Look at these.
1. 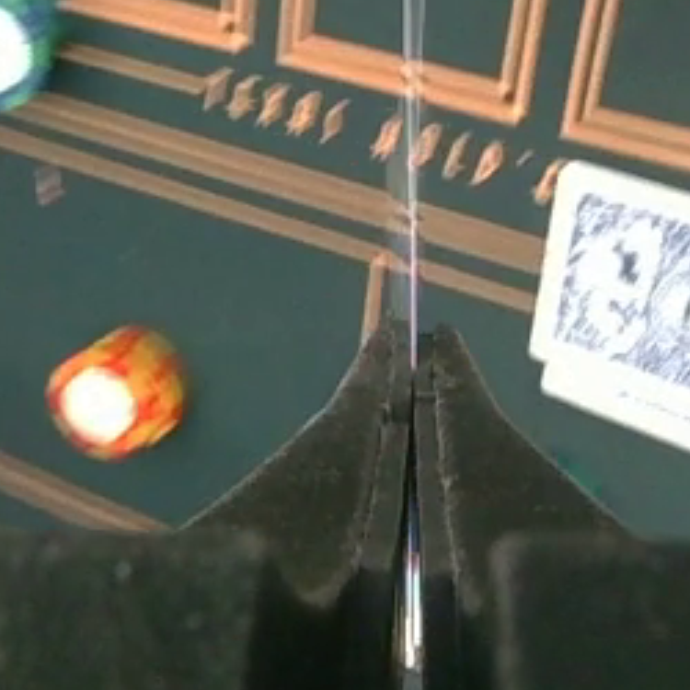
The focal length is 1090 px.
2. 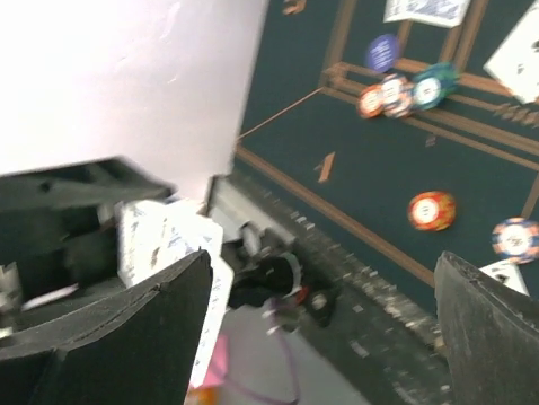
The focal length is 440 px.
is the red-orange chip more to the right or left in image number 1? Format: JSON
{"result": "left"}
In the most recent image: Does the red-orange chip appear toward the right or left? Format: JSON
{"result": "right"}
